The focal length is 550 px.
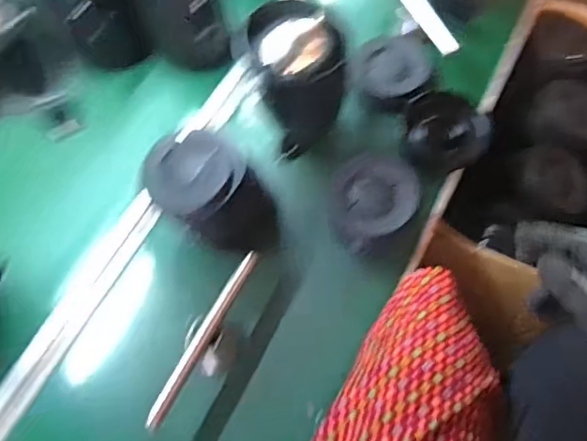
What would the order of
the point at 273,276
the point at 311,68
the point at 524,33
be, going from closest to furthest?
1. the point at 311,68
2. the point at 273,276
3. the point at 524,33

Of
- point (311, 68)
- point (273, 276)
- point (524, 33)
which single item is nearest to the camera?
point (311, 68)

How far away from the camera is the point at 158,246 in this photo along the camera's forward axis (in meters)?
0.75

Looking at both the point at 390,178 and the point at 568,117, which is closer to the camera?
the point at 390,178

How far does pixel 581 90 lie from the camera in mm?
828

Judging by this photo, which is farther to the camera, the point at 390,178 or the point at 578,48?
the point at 578,48

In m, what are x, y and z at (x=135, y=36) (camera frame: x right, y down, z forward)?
(-0.231, -0.275, 0.833)

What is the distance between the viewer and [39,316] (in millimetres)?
768

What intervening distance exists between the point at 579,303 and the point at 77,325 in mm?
601

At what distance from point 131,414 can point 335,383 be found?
0.24m

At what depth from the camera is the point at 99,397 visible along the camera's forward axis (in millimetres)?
692

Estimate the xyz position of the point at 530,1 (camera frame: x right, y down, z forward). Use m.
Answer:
(0.395, -0.366, 0.868)

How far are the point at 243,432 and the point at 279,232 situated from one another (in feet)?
0.81

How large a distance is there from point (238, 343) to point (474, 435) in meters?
0.29

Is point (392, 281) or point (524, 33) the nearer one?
point (392, 281)

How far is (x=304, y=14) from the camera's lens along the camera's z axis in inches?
25.53

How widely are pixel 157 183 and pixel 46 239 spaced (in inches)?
8.13

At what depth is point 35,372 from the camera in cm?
70.6

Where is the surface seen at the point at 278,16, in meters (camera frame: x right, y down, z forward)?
(-0.017, -0.239, 0.638)

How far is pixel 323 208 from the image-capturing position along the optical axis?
744 mm

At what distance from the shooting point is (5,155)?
0.71 metres

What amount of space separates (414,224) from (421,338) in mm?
189

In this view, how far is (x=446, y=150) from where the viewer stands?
2.463ft
